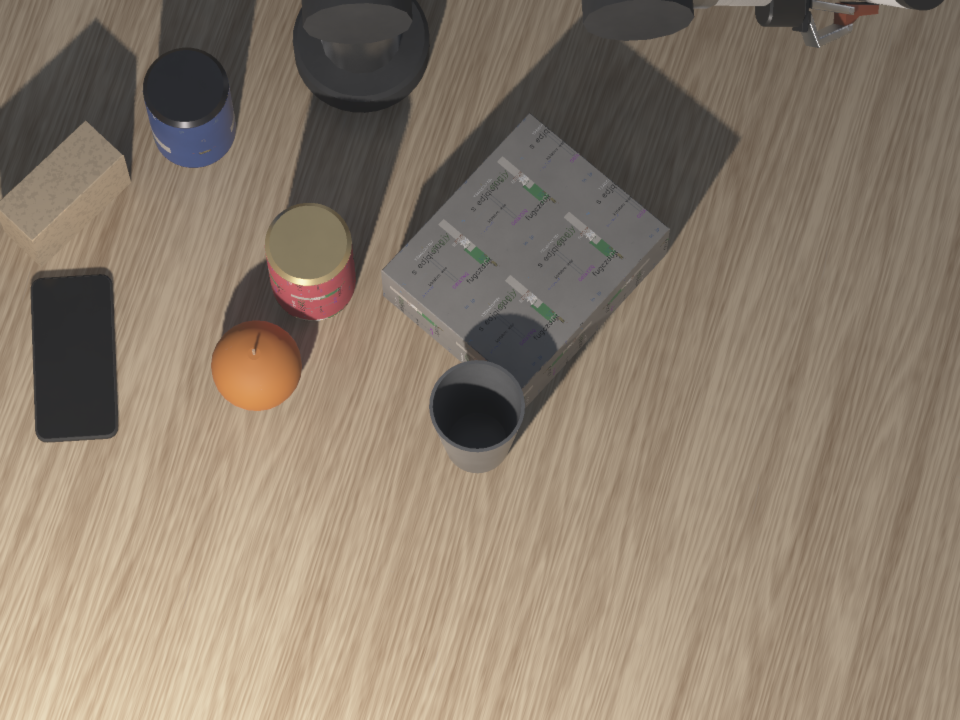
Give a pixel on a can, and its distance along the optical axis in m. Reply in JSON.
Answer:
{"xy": [189, 107], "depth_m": 3.291}

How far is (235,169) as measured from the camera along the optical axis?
11.125 ft

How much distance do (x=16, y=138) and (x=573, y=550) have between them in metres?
0.62

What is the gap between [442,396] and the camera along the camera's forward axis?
127.72 inches

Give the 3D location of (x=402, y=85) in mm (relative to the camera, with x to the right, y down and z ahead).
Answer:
(-68, -241, 3378)

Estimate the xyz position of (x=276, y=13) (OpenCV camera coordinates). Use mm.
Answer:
(-182, -310, 3433)

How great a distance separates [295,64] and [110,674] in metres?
0.57

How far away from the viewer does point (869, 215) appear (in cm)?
337.7

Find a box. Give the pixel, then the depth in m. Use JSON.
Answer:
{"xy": [525, 258], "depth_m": 3.290}

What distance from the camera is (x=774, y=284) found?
11.021ft

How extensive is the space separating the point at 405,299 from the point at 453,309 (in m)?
0.05

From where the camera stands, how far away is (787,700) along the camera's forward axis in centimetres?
325.3

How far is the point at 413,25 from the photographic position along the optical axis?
3392 mm

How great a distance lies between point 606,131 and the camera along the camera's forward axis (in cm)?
340.0

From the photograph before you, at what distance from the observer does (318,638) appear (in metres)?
3.27

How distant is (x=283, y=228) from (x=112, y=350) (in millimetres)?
199
